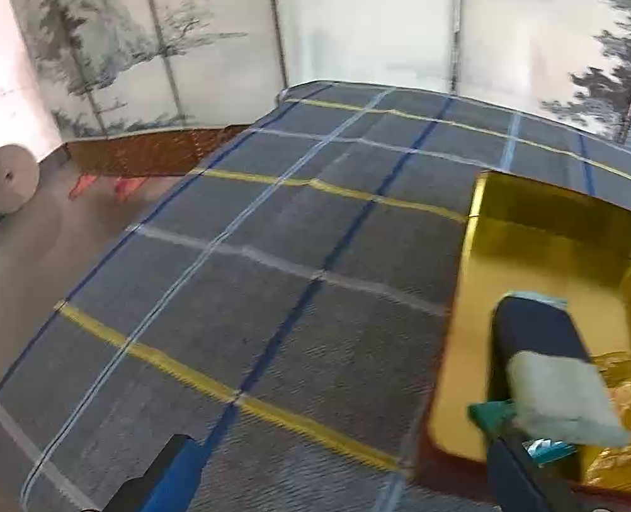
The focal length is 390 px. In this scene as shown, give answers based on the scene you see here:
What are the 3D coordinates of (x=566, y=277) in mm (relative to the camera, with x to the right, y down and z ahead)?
(193, 9, 256)

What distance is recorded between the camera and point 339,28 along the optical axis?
0.96 metres

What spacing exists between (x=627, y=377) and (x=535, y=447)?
10.1 centimetres

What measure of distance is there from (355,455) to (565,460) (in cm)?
11.1

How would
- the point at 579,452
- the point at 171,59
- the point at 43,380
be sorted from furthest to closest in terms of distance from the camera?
the point at 171,59
the point at 43,380
the point at 579,452

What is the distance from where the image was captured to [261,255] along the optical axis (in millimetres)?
306

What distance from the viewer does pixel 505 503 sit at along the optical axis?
0.07m

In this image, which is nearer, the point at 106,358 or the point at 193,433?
the point at 193,433

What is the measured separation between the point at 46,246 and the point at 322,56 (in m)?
1.54

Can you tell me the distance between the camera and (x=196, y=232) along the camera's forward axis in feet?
1.12

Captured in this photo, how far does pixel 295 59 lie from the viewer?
3.490 feet

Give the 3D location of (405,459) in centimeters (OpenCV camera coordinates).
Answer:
(4.6, 10.3, 17.4)

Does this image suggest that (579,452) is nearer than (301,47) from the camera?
Yes

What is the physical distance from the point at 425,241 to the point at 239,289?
0.15 meters

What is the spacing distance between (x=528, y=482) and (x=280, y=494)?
0.14 metres

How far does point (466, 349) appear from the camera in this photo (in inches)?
8.68

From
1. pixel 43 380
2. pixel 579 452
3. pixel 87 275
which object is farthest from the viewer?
pixel 87 275

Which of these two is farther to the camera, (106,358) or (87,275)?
(87,275)

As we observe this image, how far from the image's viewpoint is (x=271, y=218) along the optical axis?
341mm

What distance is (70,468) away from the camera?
183 millimetres

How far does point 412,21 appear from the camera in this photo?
88.2 cm

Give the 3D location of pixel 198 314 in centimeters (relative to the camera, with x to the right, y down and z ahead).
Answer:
(-8.4, 4.0, 26.7)

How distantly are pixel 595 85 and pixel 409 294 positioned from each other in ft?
3.04
